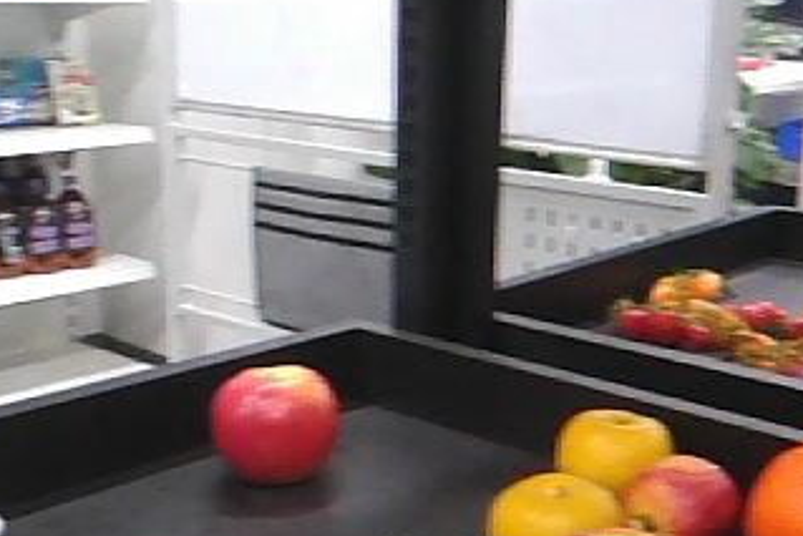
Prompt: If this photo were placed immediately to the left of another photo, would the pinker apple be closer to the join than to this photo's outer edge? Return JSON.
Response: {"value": "no"}

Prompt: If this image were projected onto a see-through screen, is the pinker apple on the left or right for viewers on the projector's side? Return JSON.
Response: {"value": "left"}

